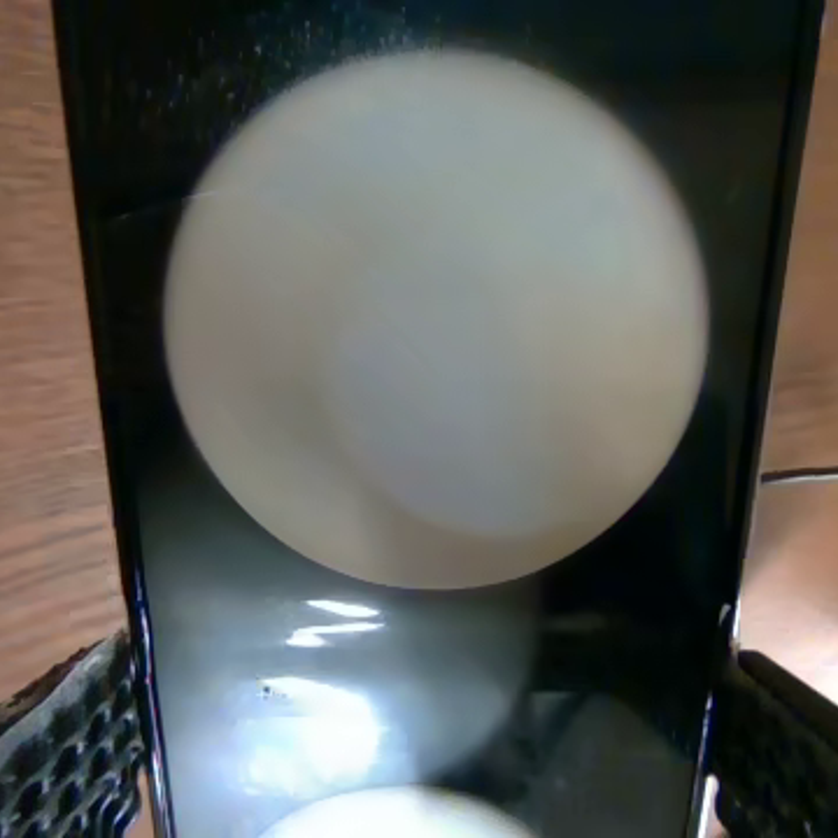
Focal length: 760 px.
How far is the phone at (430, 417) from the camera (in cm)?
8.2
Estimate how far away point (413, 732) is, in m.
0.092
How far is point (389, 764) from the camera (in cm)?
9.3
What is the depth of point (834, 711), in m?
0.075
